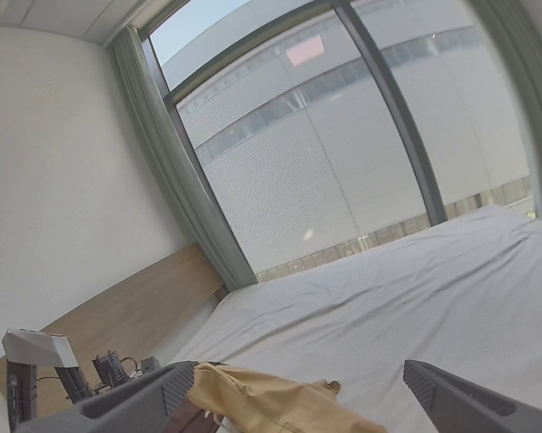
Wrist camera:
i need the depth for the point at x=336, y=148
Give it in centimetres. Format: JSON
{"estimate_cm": 142.0}
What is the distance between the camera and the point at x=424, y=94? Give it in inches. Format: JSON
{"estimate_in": 42.8}
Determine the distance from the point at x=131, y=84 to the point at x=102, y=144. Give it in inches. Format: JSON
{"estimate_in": 24.5}
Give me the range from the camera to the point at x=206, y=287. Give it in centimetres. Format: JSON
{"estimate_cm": 157.4}
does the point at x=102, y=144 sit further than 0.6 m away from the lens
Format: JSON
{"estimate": true}
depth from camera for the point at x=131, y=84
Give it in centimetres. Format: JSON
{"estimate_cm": 161.6}
